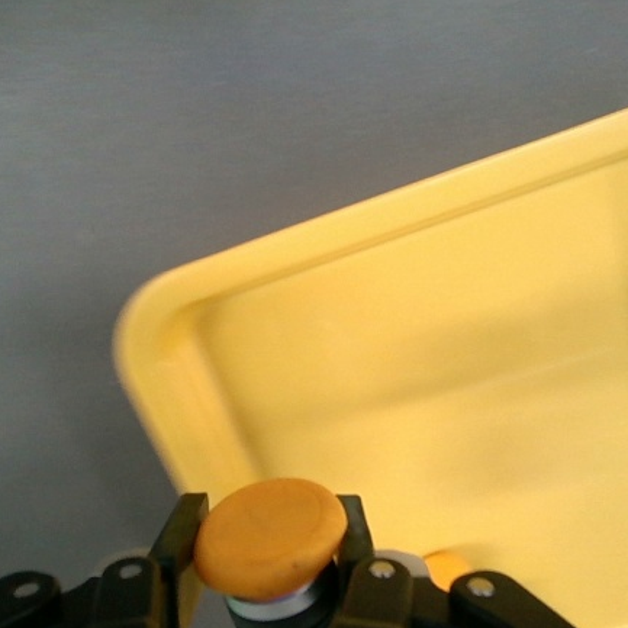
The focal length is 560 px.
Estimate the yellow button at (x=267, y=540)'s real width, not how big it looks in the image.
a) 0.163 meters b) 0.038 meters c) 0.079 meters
b) 0.038 meters
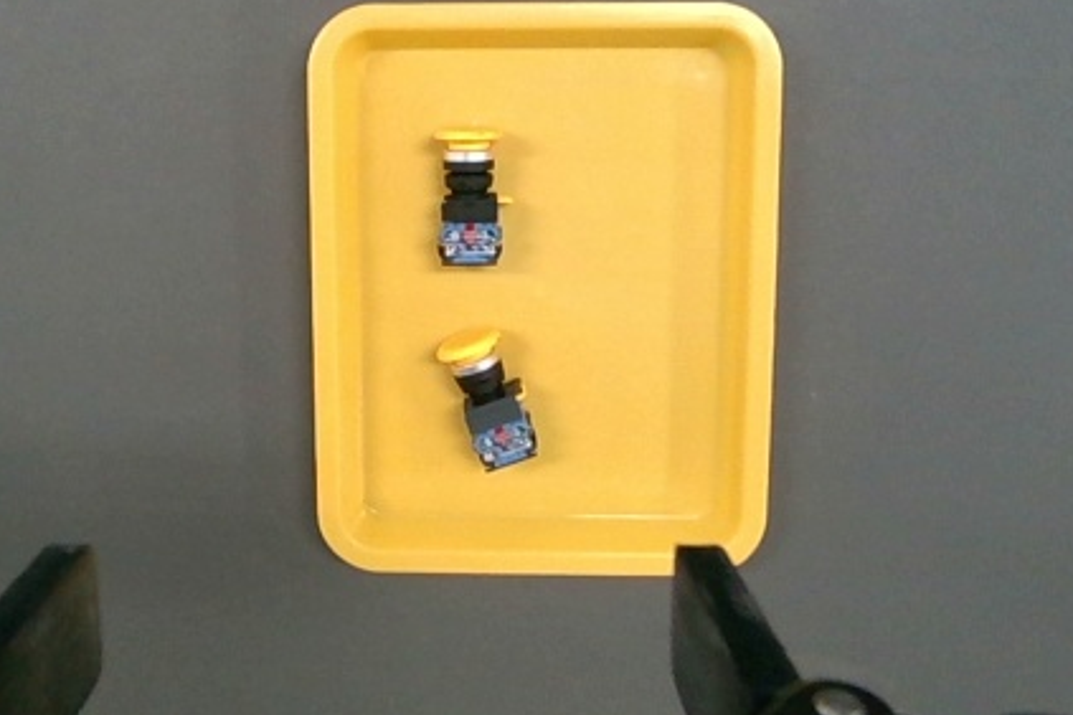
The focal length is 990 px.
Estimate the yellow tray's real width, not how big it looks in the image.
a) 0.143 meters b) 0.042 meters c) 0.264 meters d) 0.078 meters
c) 0.264 meters
